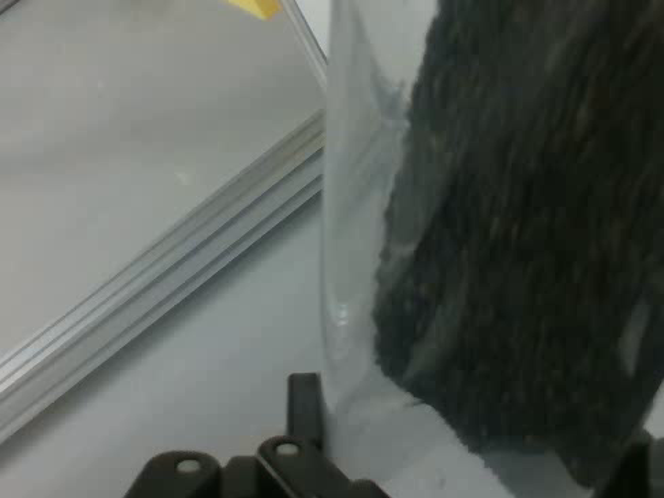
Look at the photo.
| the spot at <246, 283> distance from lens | 91 cm. |
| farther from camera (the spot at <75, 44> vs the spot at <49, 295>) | The spot at <75, 44>. |
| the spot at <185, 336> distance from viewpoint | 89 cm. |
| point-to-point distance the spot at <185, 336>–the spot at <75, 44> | 56 cm. |
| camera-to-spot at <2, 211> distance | 106 cm. |
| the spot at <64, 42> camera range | 122 cm. |
